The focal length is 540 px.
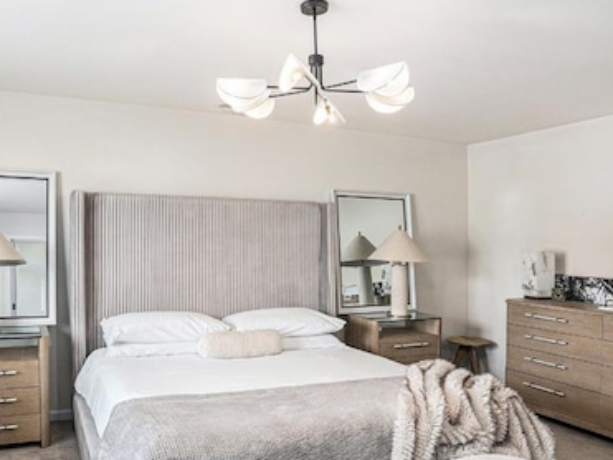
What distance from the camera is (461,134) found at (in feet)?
17.1

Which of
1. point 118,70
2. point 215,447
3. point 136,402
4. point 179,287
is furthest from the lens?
point 179,287

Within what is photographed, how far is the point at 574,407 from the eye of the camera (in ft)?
13.2

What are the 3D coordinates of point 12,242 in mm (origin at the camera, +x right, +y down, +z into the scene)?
(-2076, 87, 3674)

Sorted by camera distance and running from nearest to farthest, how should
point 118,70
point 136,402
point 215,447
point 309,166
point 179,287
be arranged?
point 215,447
point 136,402
point 118,70
point 179,287
point 309,166

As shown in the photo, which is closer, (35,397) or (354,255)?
(35,397)

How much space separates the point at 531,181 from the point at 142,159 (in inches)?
133

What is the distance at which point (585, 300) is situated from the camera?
180 inches

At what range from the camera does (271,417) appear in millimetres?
2237

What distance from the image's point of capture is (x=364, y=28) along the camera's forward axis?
9.05ft

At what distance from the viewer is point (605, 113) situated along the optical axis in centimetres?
437

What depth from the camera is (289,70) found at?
2.29m

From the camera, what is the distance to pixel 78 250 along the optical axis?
374cm

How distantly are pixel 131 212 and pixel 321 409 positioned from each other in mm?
2318

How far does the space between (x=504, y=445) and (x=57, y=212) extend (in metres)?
3.26

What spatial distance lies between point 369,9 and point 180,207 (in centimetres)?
221

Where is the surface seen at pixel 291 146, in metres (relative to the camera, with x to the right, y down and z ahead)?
(-0.14, -0.72, 4.77)

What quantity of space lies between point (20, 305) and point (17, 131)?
1247 millimetres

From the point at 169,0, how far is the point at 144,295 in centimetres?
225

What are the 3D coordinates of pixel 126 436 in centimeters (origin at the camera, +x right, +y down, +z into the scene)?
(-73, 84, 212)

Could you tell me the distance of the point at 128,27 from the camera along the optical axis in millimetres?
2678

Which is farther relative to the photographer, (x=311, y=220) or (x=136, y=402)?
(x=311, y=220)

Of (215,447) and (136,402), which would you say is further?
(136,402)
